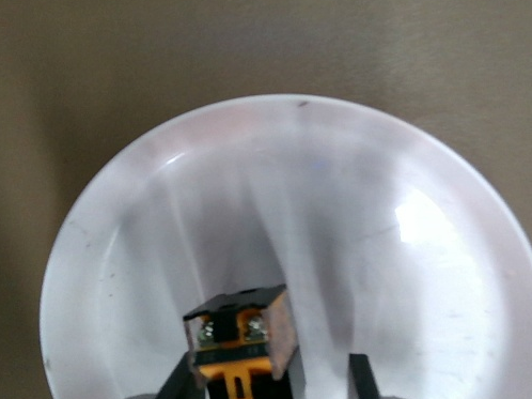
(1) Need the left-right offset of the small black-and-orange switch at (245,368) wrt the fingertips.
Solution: left 9 millimeters
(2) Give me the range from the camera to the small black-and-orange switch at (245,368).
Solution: roughly 132 millimeters
